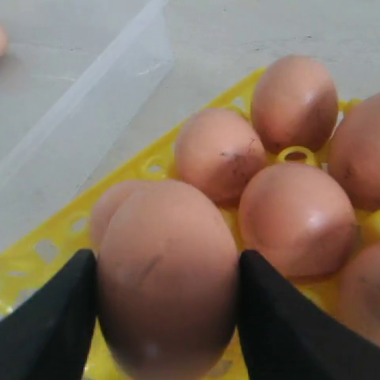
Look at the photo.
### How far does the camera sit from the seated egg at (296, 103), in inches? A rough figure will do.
7 in.

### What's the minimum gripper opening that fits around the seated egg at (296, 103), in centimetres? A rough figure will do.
4 cm.

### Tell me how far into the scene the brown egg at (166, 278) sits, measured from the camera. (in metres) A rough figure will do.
0.09 m.

